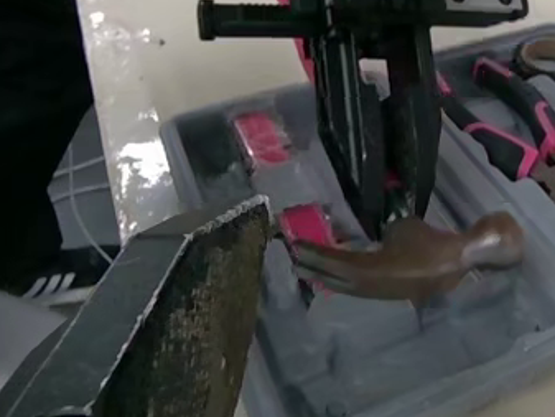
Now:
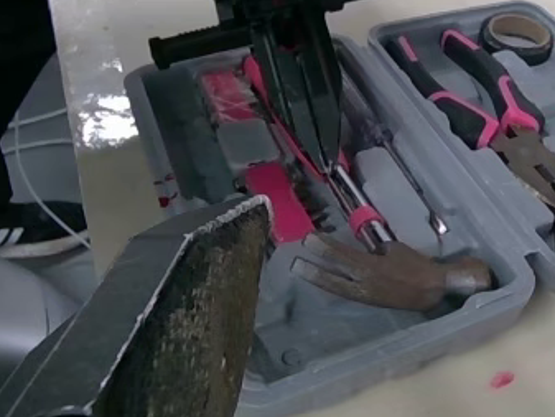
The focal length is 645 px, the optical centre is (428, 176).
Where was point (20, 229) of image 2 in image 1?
[72, 275]
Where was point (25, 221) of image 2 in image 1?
[76, 266]
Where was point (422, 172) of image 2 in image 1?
[461, 207]
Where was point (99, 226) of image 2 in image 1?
hidden
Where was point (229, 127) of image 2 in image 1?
[264, 171]
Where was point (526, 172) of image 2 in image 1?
out of view
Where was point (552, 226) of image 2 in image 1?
out of view
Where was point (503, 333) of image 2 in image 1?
out of view
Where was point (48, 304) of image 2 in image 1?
hidden
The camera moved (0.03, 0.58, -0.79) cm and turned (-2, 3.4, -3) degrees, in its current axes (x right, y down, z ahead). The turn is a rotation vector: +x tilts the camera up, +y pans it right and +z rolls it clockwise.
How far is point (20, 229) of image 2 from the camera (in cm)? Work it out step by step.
In image 1: (72, 275)
Lens distortion: small
With the camera's turn undone = (72, 275) rotated by (2, -3.4, 3) degrees = (18, 235)
Parallax in y = 235 - 229 = 6 px, too small to triangulate
Estimated depth ≈ 102.3 cm
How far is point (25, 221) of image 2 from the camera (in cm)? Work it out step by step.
In image 1: (76, 266)
Lens distortion: small
With the camera's turn undone = (76, 266) rotated by (2, -3.4, 3) degrees = (22, 226)
Parallax in y = 226 - 221 = 5 px, too small to triangulate
Estimated depth ≈ 102.9 cm
